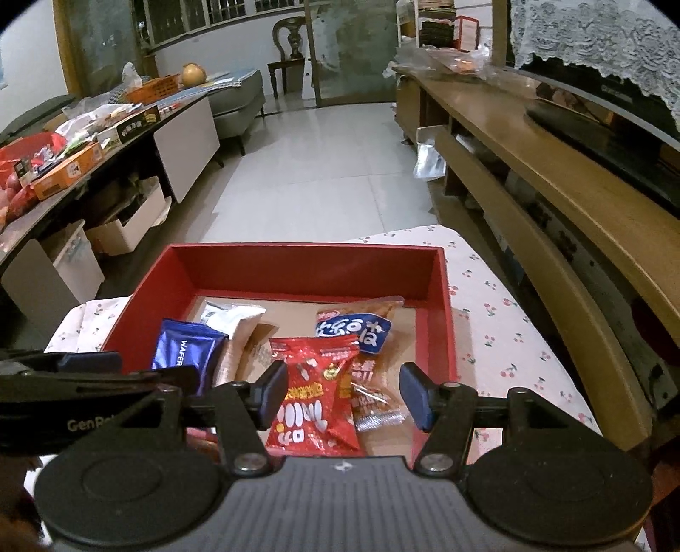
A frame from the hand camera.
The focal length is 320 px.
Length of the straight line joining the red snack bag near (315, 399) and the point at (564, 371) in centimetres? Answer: 23.5
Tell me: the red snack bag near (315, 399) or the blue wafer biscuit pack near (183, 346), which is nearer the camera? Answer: red snack bag
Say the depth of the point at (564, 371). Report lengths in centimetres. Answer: 24.5
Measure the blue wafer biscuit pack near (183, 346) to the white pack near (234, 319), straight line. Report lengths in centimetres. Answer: 5.4
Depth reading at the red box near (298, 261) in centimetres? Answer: 29.8
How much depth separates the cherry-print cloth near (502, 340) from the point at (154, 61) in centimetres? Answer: 208.9
